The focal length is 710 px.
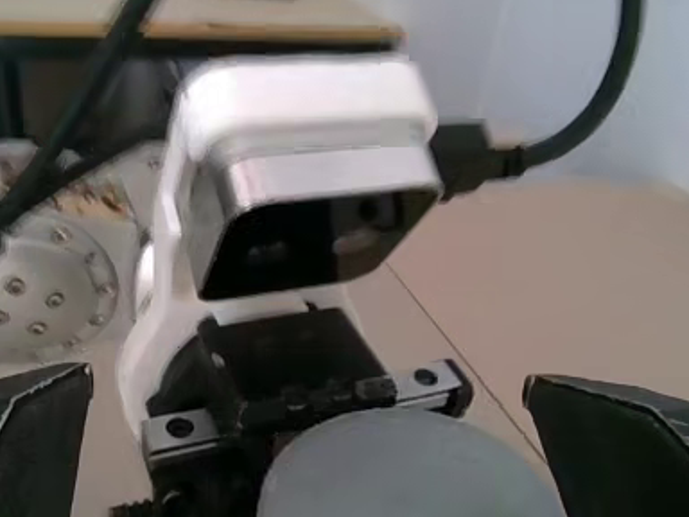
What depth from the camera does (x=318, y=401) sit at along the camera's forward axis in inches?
5.29

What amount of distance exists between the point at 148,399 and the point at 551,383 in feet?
0.34

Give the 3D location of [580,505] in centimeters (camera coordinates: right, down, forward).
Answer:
(3.0, 3.2, 9.3)

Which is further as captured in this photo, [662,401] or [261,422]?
[261,422]

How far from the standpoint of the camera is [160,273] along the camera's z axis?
0.15 m

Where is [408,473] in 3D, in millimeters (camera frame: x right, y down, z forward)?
(9, 32, 106)

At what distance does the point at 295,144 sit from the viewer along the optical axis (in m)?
0.11

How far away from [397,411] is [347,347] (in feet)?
0.10

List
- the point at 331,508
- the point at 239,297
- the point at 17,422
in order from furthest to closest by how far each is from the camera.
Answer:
the point at 239,297 → the point at 331,508 → the point at 17,422

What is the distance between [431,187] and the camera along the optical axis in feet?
0.40

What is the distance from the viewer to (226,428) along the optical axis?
5.16 inches

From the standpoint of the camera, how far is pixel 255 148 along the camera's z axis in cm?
11.1

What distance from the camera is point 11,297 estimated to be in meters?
0.20

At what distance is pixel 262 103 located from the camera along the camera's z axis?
11.2 centimetres

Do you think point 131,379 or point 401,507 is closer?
point 401,507

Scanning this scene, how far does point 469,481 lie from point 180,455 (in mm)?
56

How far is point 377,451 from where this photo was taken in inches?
4.32

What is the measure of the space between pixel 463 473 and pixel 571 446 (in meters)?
0.02

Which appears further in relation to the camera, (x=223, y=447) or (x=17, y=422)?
(x=223, y=447)

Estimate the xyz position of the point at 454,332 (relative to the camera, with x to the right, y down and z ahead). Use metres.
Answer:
(0.077, 0.054, 0.516)

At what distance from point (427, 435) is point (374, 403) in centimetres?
2.8

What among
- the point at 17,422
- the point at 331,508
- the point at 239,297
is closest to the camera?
the point at 17,422
